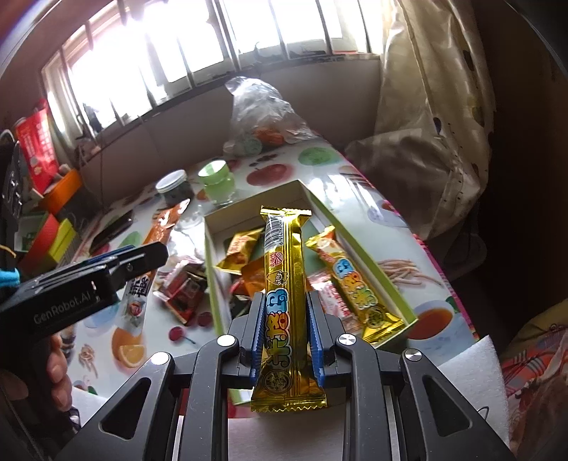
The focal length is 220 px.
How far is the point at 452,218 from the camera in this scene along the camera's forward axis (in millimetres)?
419

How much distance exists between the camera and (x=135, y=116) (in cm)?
49.3

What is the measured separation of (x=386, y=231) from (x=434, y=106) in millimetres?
401

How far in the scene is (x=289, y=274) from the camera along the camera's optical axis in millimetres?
115

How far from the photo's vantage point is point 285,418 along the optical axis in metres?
0.131

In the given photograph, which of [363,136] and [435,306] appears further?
[363,136]

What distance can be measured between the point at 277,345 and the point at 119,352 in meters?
0.256

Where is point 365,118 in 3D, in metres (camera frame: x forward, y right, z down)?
(0.585, 0.263, -0.395)

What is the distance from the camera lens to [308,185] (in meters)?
0.350

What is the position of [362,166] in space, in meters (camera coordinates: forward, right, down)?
(0.586, 0.232, -0.220)

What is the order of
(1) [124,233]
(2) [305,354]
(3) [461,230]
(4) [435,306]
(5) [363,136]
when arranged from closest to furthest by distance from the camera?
(2) [305,354], (4) [435,306], (1) [124,233], (3) [461,230], (5) [363,136]

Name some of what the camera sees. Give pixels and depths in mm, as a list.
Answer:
- box [330,219]: 247 mm
- gold wafer bar [284,276]: 114 mm
- matching gold bar [354,284]: 178 mm

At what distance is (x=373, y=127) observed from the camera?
604mm

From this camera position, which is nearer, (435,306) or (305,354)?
(305,354)

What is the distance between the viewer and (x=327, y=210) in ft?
0.801

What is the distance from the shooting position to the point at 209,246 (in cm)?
26.0

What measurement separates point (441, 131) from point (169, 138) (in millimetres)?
745

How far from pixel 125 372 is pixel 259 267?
220mm
